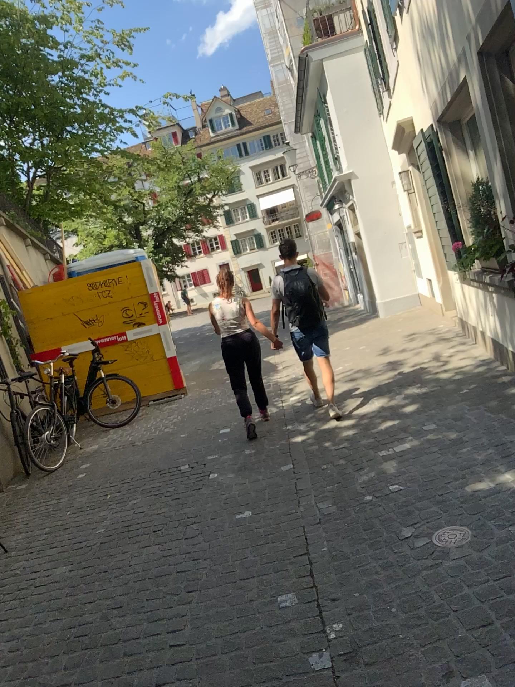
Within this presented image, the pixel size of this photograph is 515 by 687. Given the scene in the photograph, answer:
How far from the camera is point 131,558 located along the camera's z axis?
3.43 metres

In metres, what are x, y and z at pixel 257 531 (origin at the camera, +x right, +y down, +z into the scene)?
(-0.01, 1.12, 3.41)

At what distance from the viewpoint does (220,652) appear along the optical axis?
2367mm

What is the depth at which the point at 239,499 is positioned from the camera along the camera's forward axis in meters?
4.00

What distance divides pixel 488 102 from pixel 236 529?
3235mm

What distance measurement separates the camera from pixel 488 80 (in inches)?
150

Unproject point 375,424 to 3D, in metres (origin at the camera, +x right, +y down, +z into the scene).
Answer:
(0.98, 0.69, 4.82)

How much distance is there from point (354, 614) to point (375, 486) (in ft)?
4.14

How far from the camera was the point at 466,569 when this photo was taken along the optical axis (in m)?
2.47

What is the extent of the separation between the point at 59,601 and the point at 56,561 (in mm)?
578

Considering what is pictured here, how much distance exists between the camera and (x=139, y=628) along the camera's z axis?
2.67m

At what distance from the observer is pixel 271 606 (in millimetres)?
2600

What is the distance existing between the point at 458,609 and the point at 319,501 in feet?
4.67

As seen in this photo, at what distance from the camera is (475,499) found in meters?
3.03

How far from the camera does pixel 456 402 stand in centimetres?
470

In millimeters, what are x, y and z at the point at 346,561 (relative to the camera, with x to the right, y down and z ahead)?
(427, 1069, 2807)
